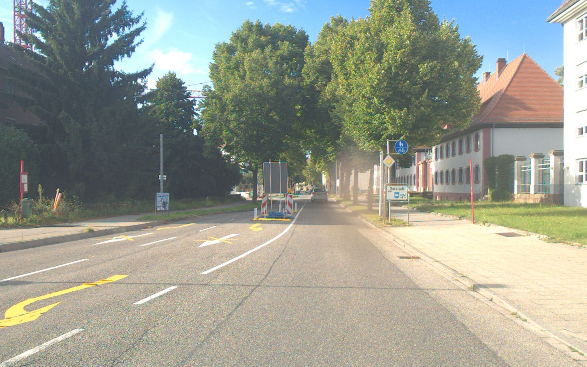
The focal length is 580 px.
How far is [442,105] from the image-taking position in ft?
83.8

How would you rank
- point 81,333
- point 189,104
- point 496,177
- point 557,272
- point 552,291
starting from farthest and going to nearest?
1. point 189,104
2. point 496,177
3. point 557,272
4. point 552,291
5. point 81,333

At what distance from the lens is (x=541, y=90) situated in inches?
2210

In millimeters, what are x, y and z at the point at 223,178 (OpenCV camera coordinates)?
(-7696, -482, 64123)

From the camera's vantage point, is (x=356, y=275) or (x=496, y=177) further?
(x=496, y=177)

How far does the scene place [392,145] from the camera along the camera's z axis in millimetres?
26788

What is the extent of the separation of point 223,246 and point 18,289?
7.46 meters

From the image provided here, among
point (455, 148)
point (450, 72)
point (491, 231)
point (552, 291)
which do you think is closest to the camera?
point (552, 291)

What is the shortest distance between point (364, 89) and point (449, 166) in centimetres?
4517

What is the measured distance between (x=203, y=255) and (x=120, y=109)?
2428cm

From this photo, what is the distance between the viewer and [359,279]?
10.5 meters

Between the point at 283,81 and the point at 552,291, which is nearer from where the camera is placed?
the point at 552,291

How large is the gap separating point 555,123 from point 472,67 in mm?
32198

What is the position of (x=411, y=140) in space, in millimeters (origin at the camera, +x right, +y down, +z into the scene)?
(5250, -1810, 26061)

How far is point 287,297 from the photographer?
859cm

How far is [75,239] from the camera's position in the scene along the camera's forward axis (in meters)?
17.9

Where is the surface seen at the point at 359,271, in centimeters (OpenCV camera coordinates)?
(133, 167, 1167)

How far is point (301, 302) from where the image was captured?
27.1ft

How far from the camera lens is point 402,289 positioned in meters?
9.30

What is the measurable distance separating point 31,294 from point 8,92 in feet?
121

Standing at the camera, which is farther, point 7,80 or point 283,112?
point 283,112

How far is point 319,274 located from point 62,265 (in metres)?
5.17

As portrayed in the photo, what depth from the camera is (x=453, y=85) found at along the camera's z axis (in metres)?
24.6
